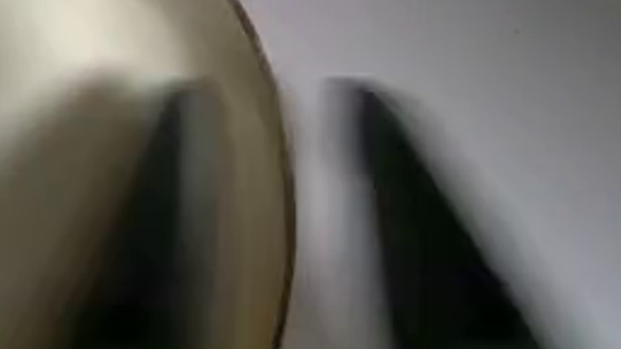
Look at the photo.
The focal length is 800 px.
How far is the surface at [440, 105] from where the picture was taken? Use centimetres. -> It's roughly 15.5 centimetres from the lens.
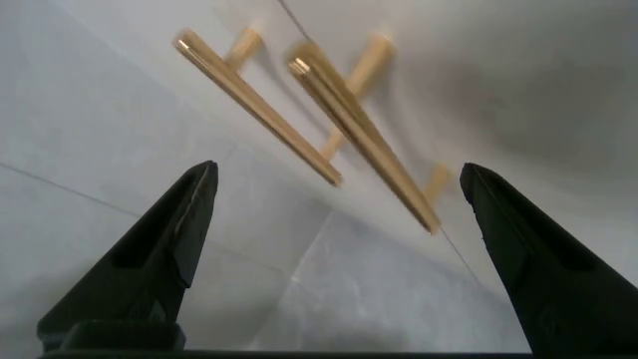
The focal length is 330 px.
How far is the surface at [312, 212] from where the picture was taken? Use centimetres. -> It's roughly 82.6 centimetres from the lens.
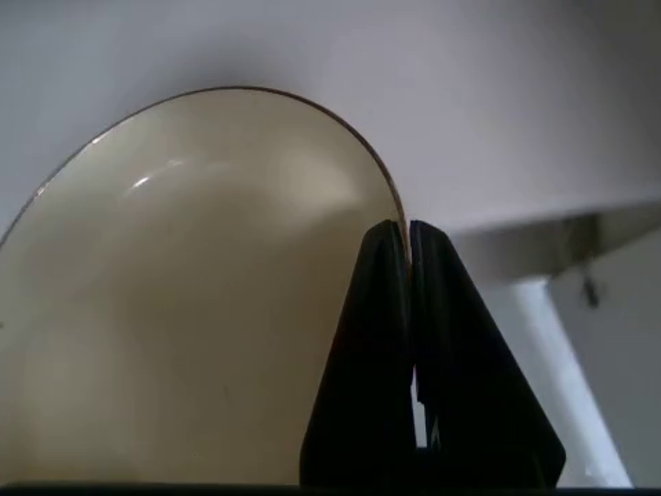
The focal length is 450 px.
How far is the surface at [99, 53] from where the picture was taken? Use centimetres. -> It's roughly 27.5 centimetres from the lens.
